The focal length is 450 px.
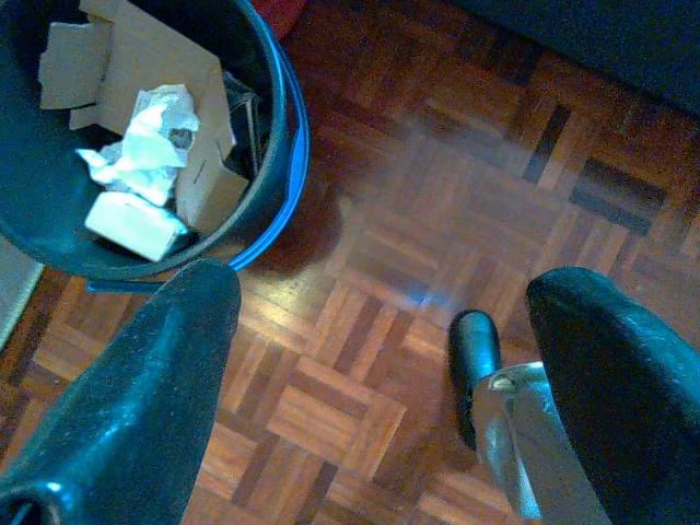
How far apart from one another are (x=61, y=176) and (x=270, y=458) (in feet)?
1.551

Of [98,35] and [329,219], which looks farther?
[329,219]

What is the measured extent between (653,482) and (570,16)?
63.7 centimetres

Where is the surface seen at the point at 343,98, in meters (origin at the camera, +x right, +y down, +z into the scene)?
(-0.014, -0.248, 0.660)

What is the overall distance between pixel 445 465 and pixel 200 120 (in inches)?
22.42

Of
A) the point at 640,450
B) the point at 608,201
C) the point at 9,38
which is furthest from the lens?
the point at 608,201

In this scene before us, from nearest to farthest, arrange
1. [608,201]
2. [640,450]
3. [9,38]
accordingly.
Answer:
1. [640,450]
2. [9,38]
3. [608,201]

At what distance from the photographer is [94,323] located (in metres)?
0.690

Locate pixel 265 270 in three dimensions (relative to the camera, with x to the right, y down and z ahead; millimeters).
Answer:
(-134, 12, 669)

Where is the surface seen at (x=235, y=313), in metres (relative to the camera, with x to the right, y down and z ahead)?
(-0.026, 0.011, 0.098)

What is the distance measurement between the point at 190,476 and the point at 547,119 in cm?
70.3

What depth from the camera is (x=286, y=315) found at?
0.664 m

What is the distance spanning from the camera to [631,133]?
2.116ft

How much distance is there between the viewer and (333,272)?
661 millimetres

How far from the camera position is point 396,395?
0.651 meters

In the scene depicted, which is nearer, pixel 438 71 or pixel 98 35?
pixel 98 35

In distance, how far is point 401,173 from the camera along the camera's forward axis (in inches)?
25.81

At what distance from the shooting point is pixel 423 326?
65.3 centimetres

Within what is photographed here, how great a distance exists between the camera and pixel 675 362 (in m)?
0.061

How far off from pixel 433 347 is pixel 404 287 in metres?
0.099

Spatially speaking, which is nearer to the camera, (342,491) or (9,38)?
(9,38)

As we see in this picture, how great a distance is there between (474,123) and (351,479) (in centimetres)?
56.2

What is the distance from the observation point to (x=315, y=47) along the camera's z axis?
66.3cm
